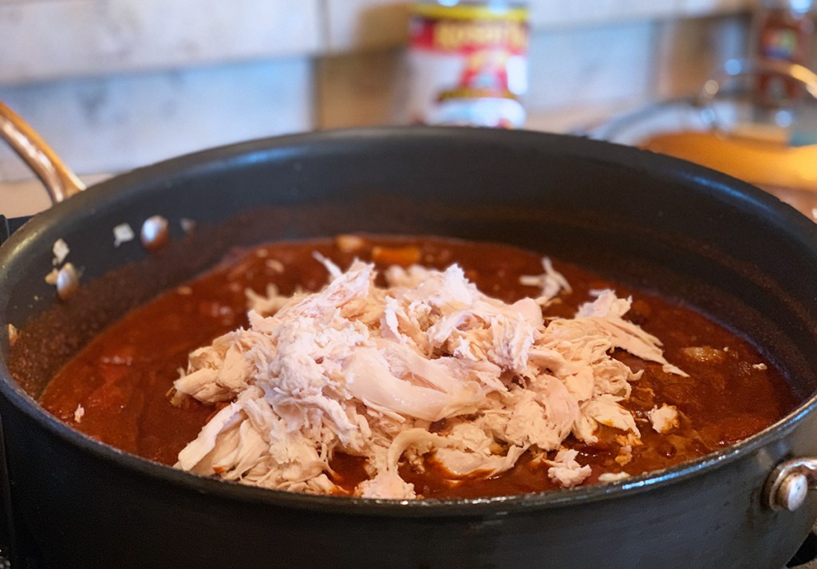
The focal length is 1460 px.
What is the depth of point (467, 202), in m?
0.70
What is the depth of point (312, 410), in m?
0.50
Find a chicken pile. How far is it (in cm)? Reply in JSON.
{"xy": [410, 382], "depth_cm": 51.8}
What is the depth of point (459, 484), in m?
0.50
